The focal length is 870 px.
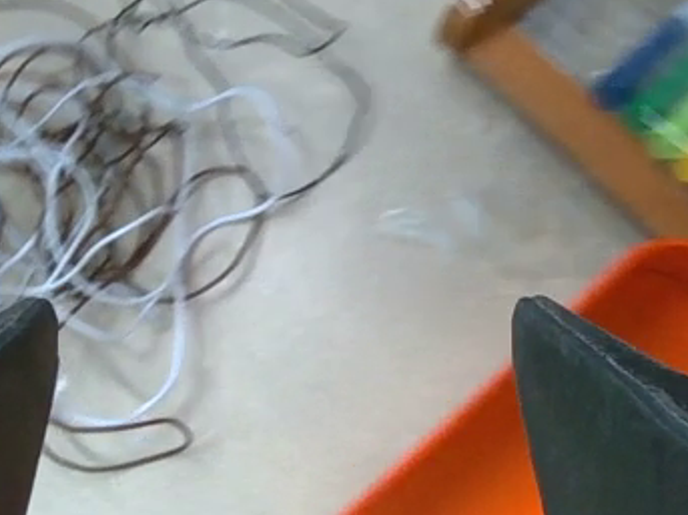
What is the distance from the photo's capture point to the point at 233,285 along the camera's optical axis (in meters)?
0.346

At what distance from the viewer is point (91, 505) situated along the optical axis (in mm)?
335

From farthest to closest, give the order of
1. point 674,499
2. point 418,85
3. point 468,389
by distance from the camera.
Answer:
point 418,85 > point 468,389 > point 674,499

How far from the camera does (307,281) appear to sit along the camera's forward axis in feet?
1.124

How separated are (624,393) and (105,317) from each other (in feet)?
0.915

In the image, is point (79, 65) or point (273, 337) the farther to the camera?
point (79, 65)

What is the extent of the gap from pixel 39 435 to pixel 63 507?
0.715 ft

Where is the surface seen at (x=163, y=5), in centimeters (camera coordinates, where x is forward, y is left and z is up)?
(37.5, 8.0, 11.1)

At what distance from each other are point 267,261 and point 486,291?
8.6 cm

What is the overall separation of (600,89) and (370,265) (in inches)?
4.18

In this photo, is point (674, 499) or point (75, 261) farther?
point (75, 261)

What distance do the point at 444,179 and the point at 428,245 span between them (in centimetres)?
2.7

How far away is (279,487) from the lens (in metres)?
0.328

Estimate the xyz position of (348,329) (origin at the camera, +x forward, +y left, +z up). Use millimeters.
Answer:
(337, -1, -27)

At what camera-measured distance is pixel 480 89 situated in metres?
0.350

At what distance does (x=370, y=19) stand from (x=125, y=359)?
17.2cm

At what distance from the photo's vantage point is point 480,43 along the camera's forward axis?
32.6cm

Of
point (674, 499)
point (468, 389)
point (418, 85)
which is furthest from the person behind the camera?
point (418, 85)

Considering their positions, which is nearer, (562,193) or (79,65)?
(562,193)

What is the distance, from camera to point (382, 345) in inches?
13.16

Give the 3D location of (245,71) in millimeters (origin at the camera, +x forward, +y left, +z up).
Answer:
(364, 42, 79)

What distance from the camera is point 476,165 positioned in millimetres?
344

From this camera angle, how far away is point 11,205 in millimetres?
365
